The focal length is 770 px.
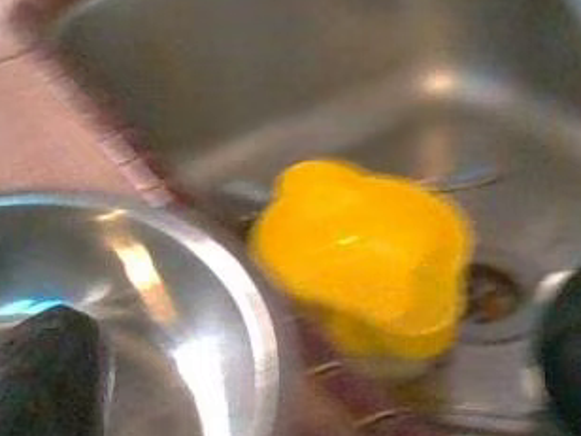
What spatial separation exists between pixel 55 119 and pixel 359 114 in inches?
11.19

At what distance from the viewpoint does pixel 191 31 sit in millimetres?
466

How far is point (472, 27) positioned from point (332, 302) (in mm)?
248

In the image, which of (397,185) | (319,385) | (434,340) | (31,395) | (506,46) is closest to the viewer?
(31,395)

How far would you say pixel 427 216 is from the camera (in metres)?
0.405

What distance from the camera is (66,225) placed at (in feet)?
0.659

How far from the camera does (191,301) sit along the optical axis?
0.622ft

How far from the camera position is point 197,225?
0.191 m

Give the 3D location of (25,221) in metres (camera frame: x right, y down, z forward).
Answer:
(-0.068, 0.001, 0.199)

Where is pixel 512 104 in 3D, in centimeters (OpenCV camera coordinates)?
(15.3, -7.7, 53.6)

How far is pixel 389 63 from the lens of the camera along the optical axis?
0.549 meters

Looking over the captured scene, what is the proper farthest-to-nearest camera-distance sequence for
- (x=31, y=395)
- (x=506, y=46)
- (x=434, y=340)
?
1. (x=506, y=46)
2. (x=434, y=340)
3. (x=31, y=395)

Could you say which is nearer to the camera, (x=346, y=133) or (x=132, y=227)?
(x=132, y=227)

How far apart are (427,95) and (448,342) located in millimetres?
265

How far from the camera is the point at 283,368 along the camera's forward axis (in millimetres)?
161

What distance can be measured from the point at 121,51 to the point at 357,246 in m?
0.170

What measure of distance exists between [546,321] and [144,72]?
273 millimetres

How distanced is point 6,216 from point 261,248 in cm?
20.7

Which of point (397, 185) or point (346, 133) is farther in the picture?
point (346, 133)

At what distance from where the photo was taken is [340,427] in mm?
174

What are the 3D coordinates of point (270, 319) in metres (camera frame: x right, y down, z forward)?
(-0.004, 0.023, 0.169)

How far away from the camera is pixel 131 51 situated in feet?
1.460
